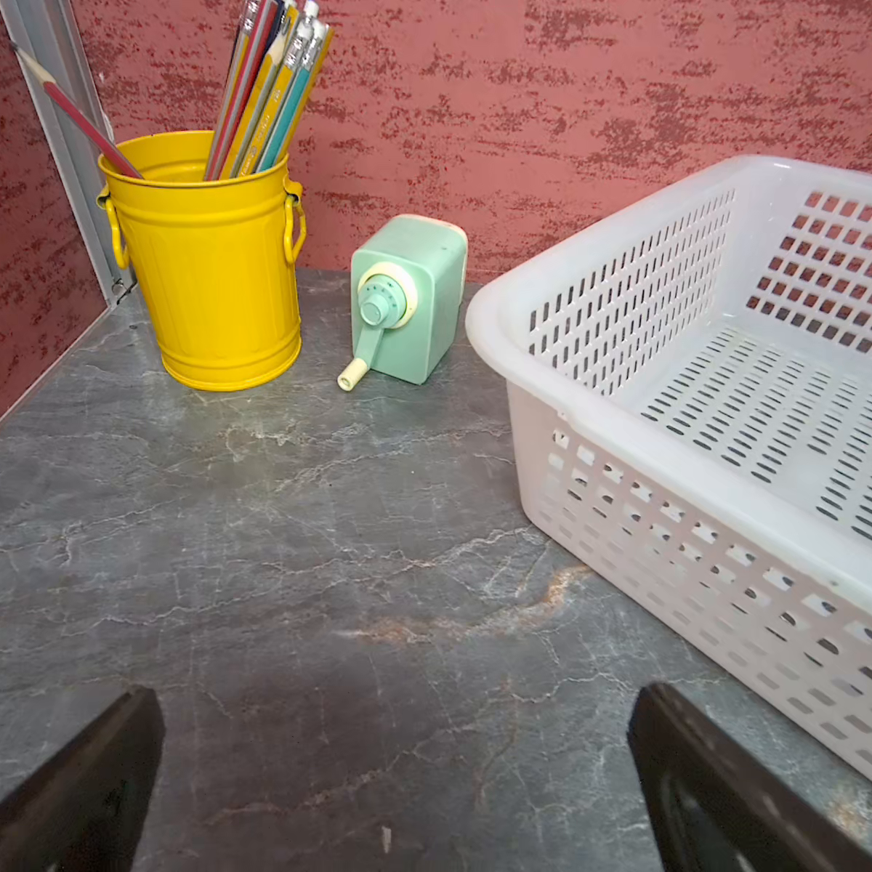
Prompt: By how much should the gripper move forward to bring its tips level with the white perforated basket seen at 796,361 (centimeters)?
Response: Along where the gripper points, the separation between its tips and the white perforated basket seen at 796,361 is 26.9 cm.

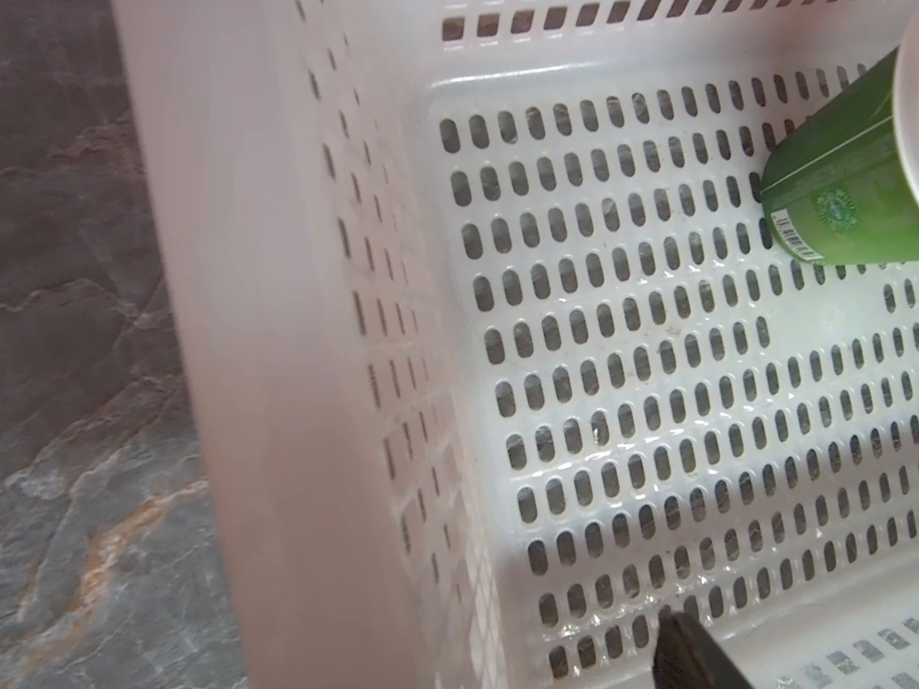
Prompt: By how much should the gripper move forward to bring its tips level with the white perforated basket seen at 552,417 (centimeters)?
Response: Along where the gripper points, the separation between its tips and the white perforated basket seen at 552,417 is 7.8 cm.

